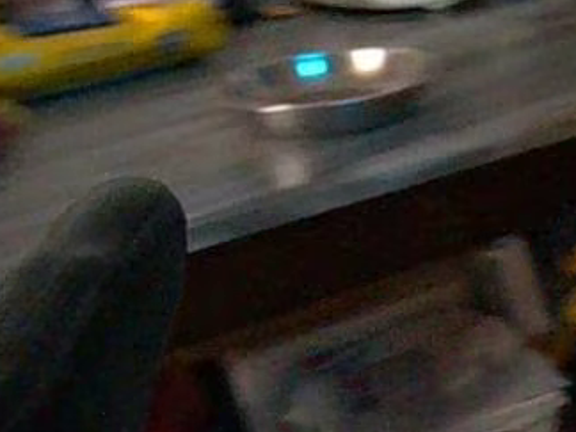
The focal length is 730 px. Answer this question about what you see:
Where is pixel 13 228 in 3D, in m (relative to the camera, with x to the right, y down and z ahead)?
(-0.152, 0.006, 0.420)

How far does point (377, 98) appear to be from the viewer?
454mm

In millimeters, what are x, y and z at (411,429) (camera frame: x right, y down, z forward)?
(149, 254, 860)

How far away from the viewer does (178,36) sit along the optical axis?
70.3 centimetres

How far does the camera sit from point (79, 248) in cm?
7.7

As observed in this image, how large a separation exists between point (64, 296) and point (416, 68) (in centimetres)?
47.9

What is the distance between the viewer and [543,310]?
103.0 centimetres

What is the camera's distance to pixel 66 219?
84mm

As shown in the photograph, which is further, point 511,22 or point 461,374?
point 461,374

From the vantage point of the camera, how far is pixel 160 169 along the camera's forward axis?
46.8cm

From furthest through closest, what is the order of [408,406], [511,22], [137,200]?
[408,406] → [511,22] → [137,200]

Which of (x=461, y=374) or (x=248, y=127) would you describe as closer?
(x=248, y=127)

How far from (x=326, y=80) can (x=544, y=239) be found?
0.637m

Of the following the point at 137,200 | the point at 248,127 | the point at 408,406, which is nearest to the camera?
the point at 137,200

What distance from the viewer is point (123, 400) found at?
8.2cm

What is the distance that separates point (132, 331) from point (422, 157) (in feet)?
1.189

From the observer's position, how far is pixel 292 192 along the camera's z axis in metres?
0.409

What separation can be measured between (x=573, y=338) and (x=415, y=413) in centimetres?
30.6

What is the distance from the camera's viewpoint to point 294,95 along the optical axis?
1.820ft

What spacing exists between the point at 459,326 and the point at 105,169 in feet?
2.142

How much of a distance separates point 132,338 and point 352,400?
0.869 m

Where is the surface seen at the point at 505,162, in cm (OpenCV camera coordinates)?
(14.3, -3.5, 45.8)

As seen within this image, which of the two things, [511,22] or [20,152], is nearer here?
[20,152]
